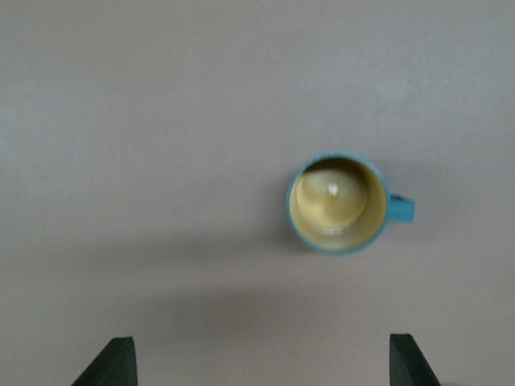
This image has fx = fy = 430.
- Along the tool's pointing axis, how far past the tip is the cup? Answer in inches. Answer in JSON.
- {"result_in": 10.6}
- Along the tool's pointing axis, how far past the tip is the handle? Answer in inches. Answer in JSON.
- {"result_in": 7.4}
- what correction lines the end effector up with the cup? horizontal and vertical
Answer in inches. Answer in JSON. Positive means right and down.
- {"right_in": 2.5, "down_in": -0.3}
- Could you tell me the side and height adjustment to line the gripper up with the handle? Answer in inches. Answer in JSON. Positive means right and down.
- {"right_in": 4.0, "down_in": -0.8}
